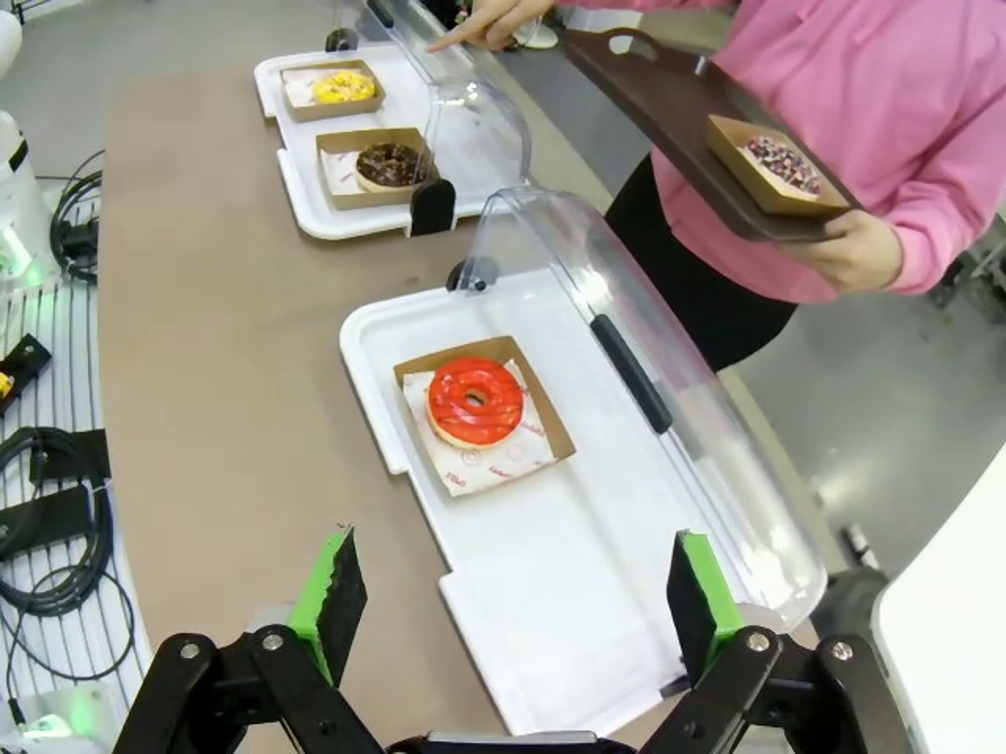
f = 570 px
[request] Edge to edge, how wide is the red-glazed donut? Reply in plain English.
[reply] Around 8.7 cm, I'd say.
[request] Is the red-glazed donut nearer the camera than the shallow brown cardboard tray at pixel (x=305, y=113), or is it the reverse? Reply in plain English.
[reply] The red-glazed donut is in front.
